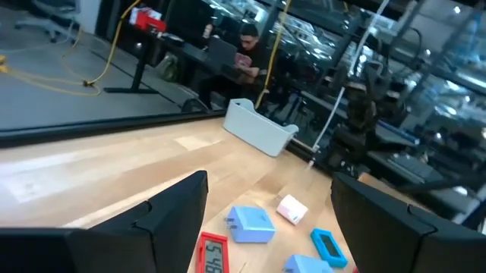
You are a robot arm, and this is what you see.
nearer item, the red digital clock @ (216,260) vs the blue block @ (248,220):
The red digital clock
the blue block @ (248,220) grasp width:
6.2 cm
